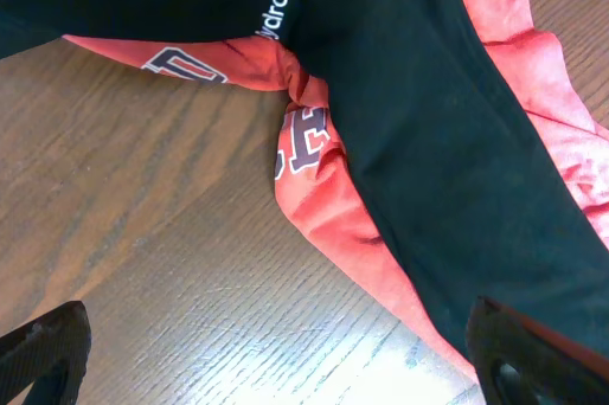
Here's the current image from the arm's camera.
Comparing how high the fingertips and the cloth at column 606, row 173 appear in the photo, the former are lower.
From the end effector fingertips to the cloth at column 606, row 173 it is 10.6 inches.
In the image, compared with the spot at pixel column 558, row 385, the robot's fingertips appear higher.
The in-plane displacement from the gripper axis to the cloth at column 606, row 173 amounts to 8.5 inches right and 0.9 inches down.
